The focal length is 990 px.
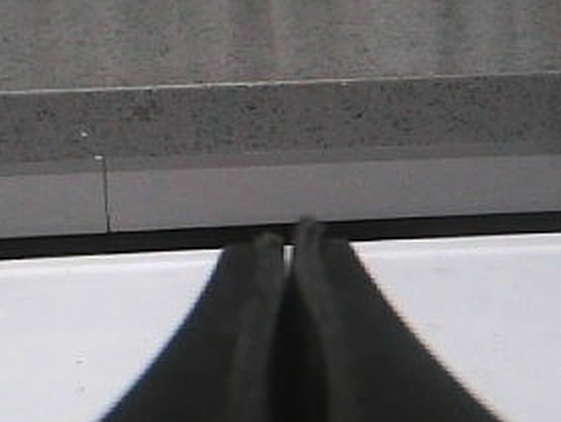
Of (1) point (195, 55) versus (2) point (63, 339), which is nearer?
(2) point (63, 339)

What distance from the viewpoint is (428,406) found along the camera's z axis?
84 millimetres

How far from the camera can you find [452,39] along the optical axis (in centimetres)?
56.5

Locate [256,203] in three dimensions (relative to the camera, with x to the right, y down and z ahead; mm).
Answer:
(-13, -4, 552)

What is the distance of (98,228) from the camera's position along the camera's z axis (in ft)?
1.82

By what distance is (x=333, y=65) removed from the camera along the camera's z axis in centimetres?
52.7

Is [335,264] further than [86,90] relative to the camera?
No

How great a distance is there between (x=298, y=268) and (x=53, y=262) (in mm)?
443

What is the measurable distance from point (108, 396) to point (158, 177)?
0.451ft

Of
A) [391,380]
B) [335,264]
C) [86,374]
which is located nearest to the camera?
[391,380]

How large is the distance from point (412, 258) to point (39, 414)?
0.21 m

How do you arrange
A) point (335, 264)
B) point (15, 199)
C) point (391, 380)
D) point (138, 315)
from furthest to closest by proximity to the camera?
point (15, 199) → point (138, 315) → point (335, 264) → point (391, 380)

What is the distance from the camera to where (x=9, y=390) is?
1.463ft

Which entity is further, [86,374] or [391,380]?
[86,374]

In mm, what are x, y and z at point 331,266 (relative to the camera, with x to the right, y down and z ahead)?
(6, 6, 115)

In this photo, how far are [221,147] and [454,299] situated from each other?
14.1 centimetres

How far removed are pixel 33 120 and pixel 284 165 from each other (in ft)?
0.44

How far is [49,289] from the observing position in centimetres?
51.8

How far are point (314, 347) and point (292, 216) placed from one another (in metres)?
0.46

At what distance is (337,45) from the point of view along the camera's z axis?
1.837 feet

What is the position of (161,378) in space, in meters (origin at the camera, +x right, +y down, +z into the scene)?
(-0.011, 0.015, 0.091)

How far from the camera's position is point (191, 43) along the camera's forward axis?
571mm

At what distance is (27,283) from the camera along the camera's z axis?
0.52m
